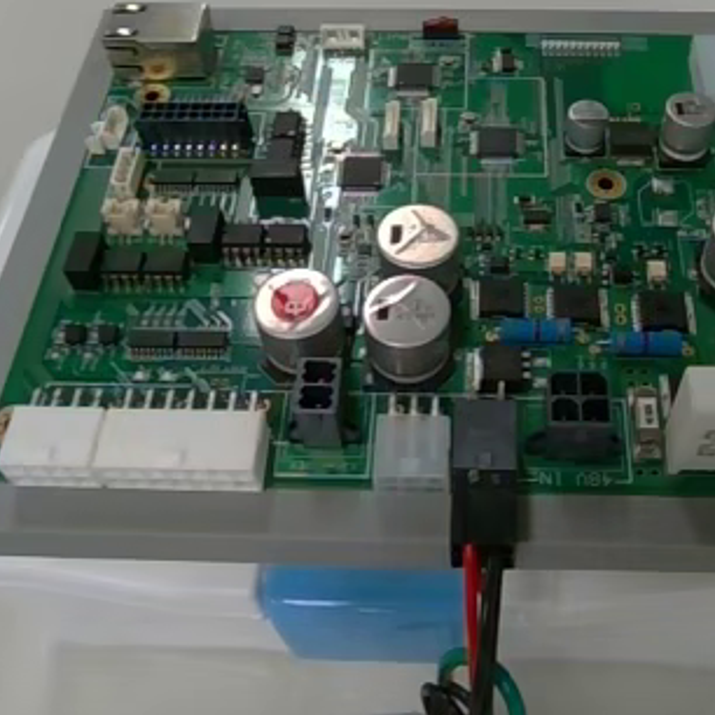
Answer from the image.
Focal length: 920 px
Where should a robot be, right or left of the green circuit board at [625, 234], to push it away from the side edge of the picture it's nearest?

Right

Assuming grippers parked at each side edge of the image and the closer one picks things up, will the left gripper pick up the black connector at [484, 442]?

No

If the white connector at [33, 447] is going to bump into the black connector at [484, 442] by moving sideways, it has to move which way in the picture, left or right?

Right

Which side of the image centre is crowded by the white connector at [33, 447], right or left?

Left

